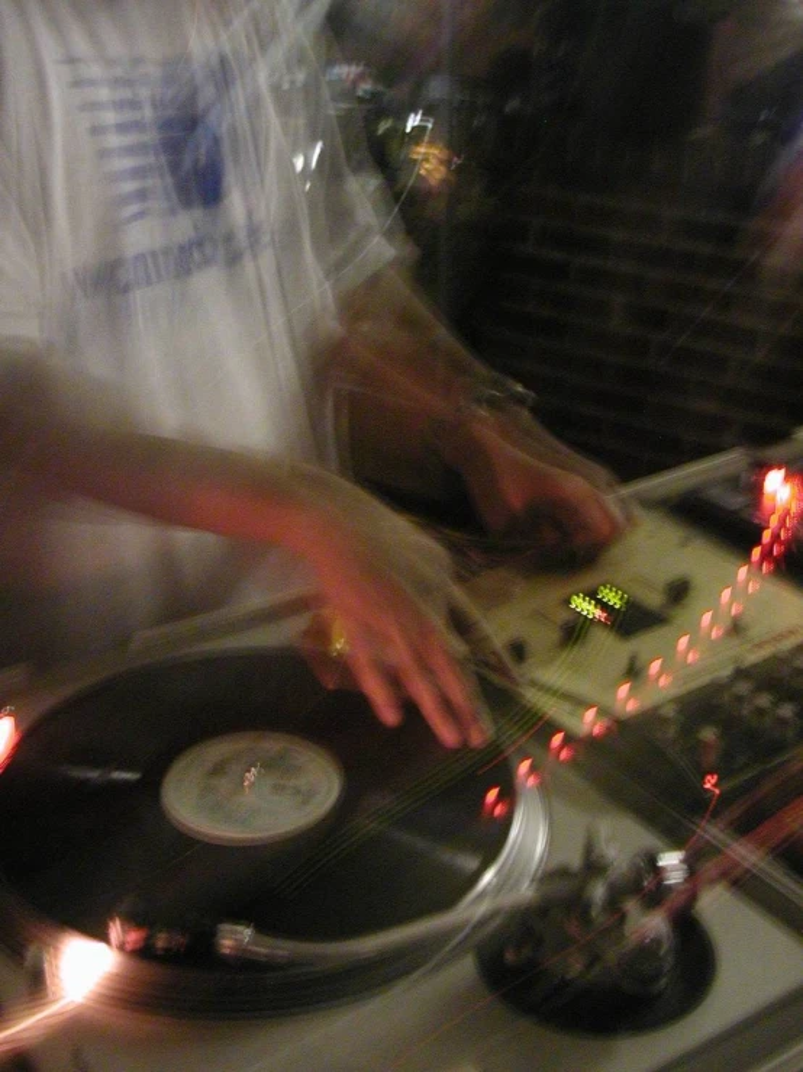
End to end, the record label spans about 10.0 cm.
